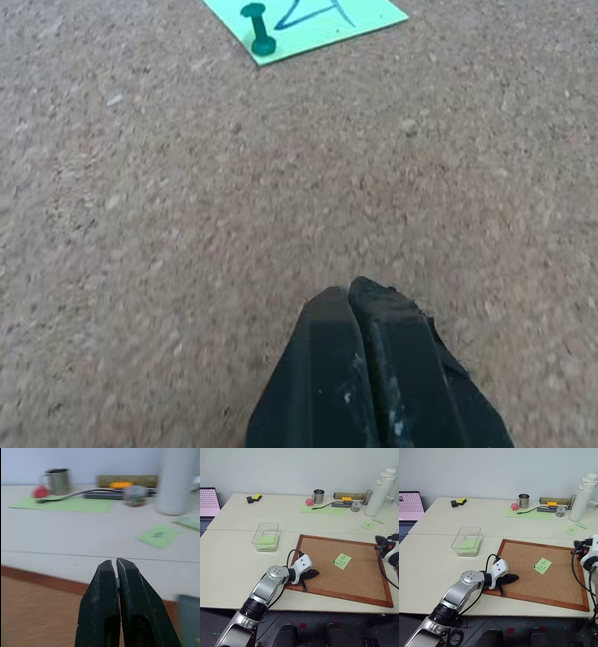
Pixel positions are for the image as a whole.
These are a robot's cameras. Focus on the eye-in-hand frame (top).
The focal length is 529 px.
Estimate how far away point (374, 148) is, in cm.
13.2
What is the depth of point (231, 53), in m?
0.153
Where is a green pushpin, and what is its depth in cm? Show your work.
Location: (261, 35)
Edge pixels: (251, 3), (266, 55)
Apparent span = √((266 − 251)² + (55 − 3)²) = 54 px
True span ≈ 1.5 cm
Depth = focal length × true span / apparent span = 529 × 1.5 / 54 = 14.7 cm
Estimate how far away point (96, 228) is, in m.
0.118
